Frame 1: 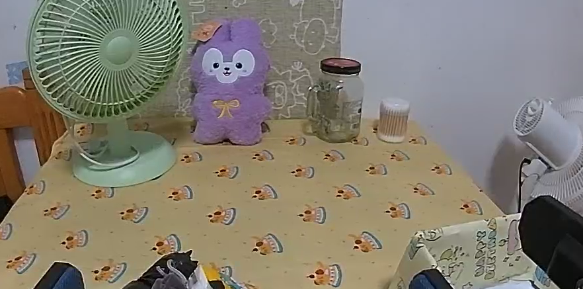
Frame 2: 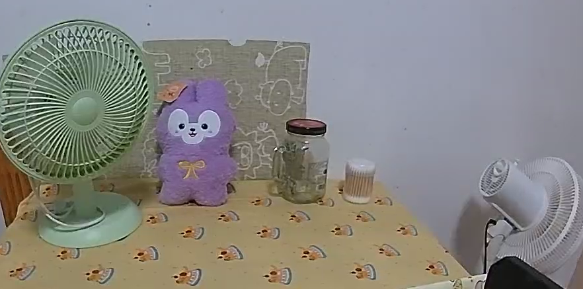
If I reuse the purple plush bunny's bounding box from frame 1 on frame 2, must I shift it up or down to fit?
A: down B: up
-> A
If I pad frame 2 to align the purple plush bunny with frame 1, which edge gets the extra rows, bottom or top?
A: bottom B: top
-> A
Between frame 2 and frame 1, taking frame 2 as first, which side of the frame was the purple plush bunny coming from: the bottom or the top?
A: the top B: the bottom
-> B
